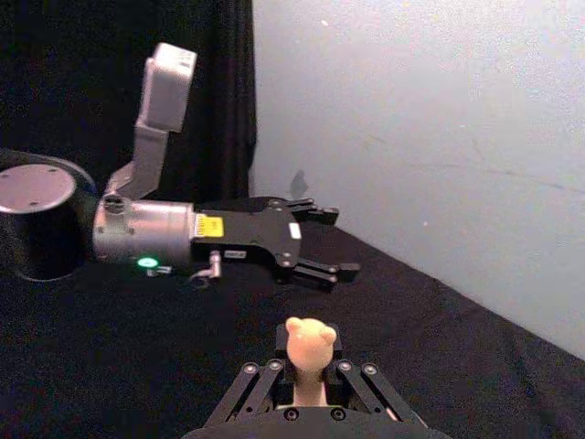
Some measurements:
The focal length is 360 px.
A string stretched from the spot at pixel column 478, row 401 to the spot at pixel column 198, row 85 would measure 83.8 centimetres.
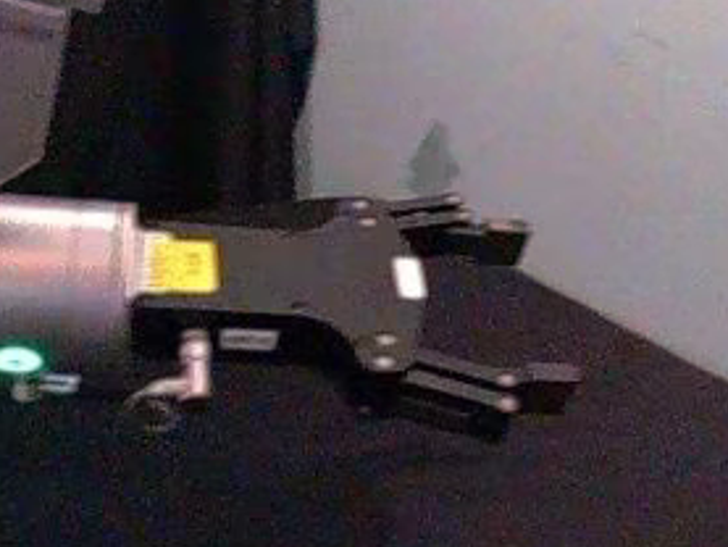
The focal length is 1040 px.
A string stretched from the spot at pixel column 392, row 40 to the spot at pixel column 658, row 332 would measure 35.2 centimetres.
